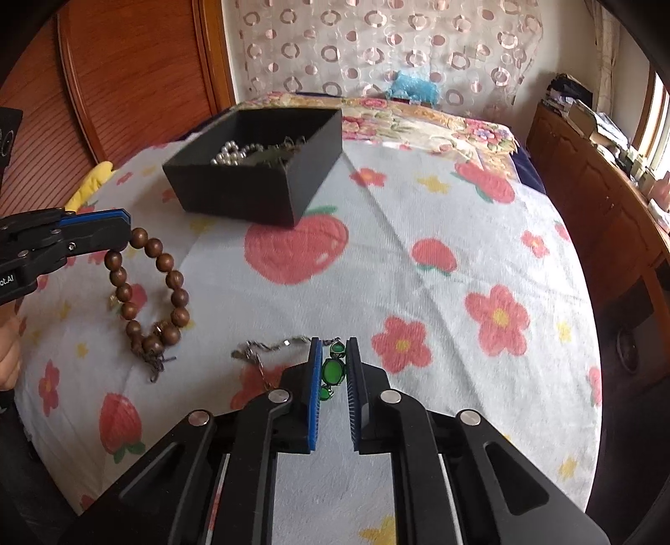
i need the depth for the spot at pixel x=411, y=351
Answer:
14.1 centimeters
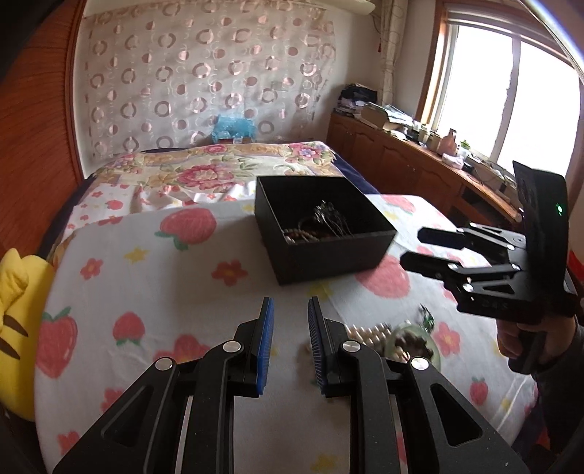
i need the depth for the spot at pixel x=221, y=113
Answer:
165.2 centimeters
